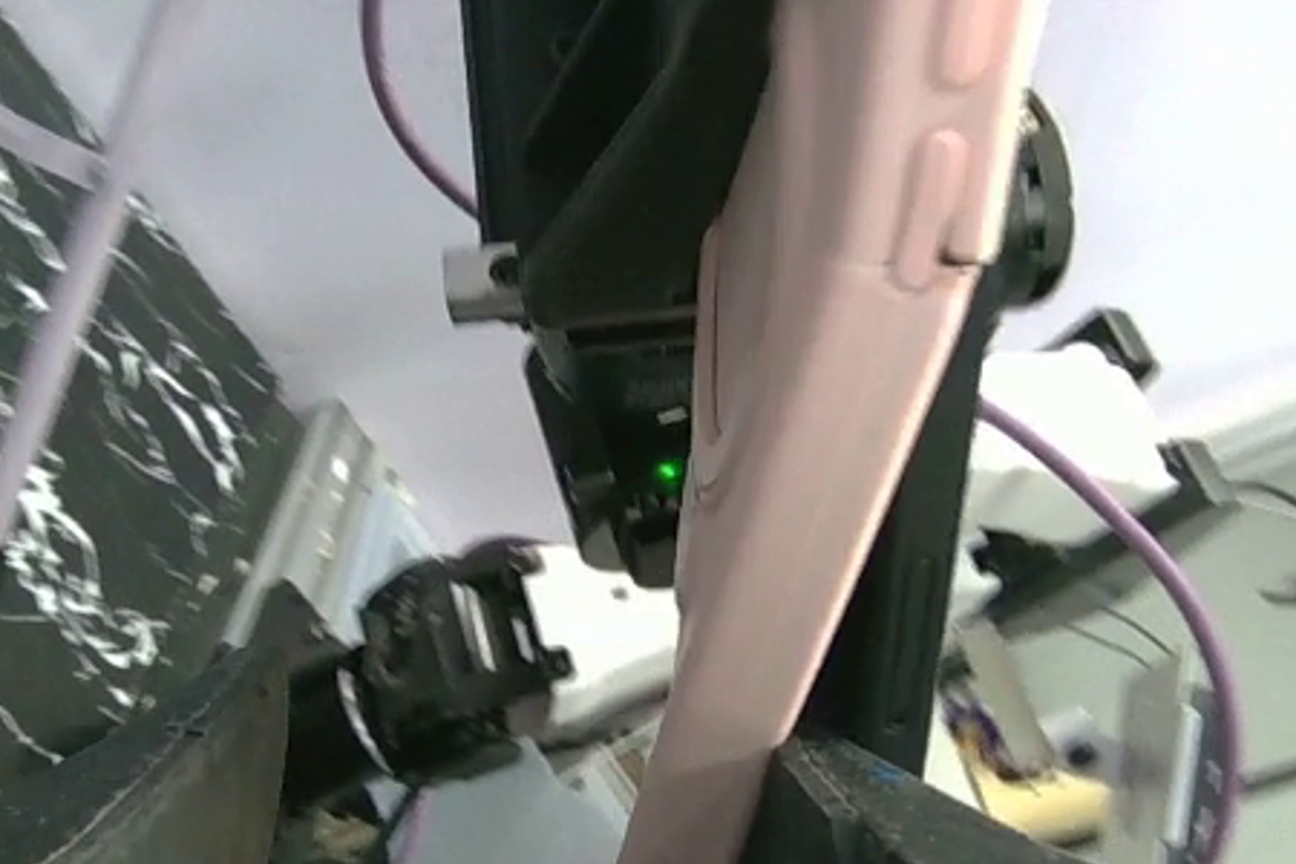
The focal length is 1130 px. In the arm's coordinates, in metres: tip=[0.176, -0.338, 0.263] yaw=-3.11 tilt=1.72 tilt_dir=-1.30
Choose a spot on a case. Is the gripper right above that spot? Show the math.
Case: pixel (839, 358)
Going straight down, the gripper lands: left of the image
Error right in the image: about -0.037 m, ignoring height (the point only appears right of the landing spot because of the viewpoint)
Error up in the image: about -0.032 m
Image right, in the arm's axes = (cos(yaw), sin(yaw)) = (cos(-3.11), sin(-3.11)) = (-1.000, -0.032)
Image up, in the arm's axes = (-sin(yaw), cos(yaw)) = (0.032, -1.000)
Move = error right * image right + error up * image up = -0.037 * (-1.000, -0.032) + (-0.032) * (0.032, -1.000) = (0.036, 0.033) m
Target = tip + move = (0.176, -0.338) + (0.036, 0.033) = (0.212, -0.305) m
Distance to move = sqrt(0.036^2 + 0.033^2) = 0.049 m
Lined up (within 0.02 m)? 0.049 >= 0.02, so no
